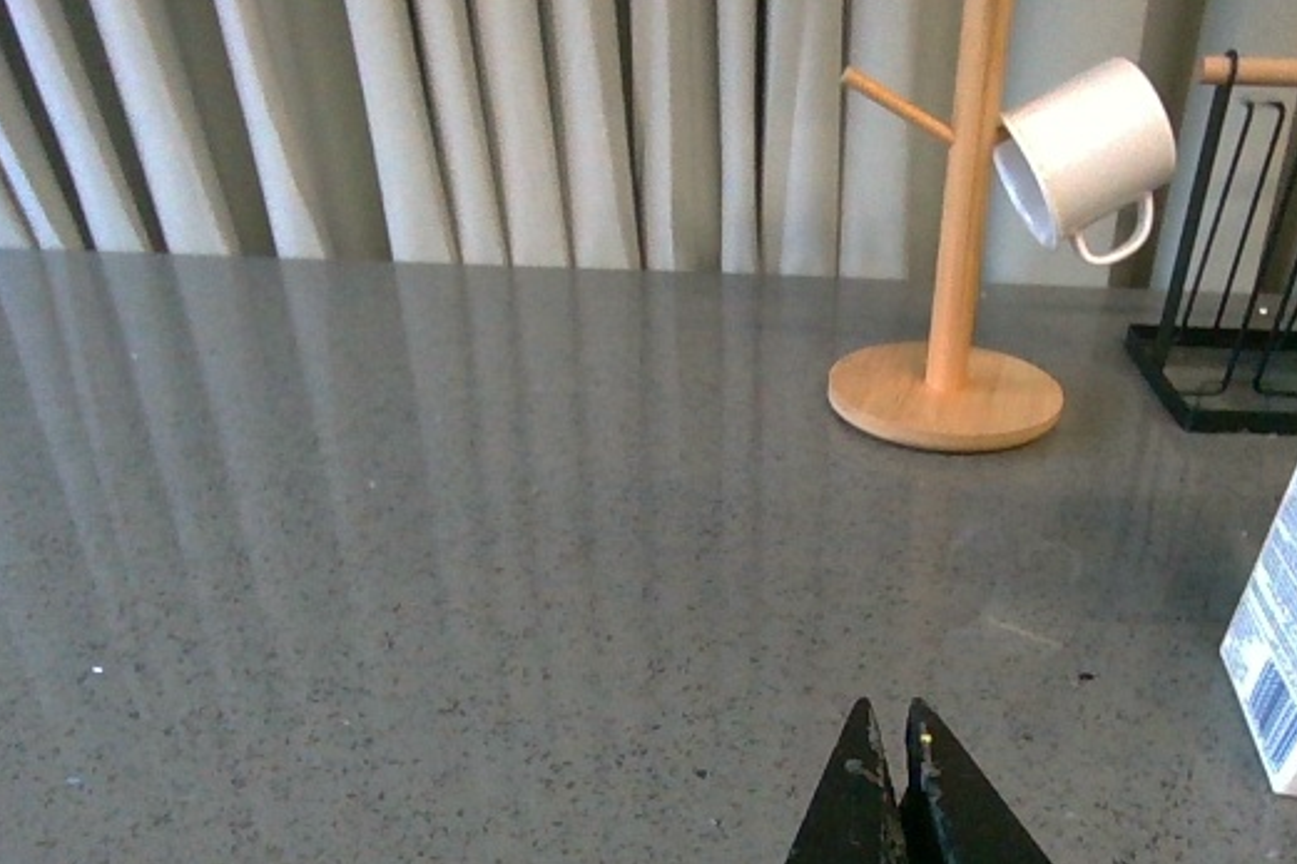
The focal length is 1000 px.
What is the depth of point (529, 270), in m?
0.748
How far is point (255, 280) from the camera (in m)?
0.703
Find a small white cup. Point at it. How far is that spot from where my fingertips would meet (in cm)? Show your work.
Where the fingertips would meet: at (869, 715), depth ≈ 10.2 cm
Small white cup: at (1089, 153), depth ≈ 45.6 cm
Forward = object depth - fingertip depth = 45.6 - 10.2 = 35.4 cm
Right of the fingertips ≈ 13.2 cm
Down from the fingertips ≈ -18.4 cm
Straight-line distance = sqrt(forward^2 + right^2 + down^2) = sqrt(35.4^2 + 13.2^2 + (-18.4)^2) = 42.0 cm
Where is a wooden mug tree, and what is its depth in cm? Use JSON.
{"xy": [939, 392], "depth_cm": 53.0}
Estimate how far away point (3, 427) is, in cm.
48.8
